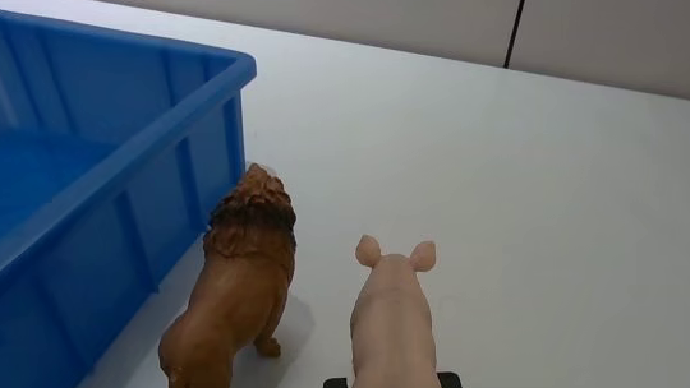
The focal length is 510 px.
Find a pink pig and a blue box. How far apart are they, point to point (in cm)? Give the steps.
Pink pig: pixel (391, 329), depth ≈ 16.2 cm
Blue box: pixel (100, 201), depth ≈ 17.2 cm
Gap across the image ≈ 10.9 cm
Depth gap = 17.2 - 16.2 = 1.0 cm
Distance = √(gap across the image² + depth gap²) = √(10.9² + 1.0²) = 10.9 cm
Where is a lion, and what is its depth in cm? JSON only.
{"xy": [239, 301], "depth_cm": 16.5}
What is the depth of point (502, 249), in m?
0.284
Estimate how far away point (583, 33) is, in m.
0.464
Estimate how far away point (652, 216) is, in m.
0.322
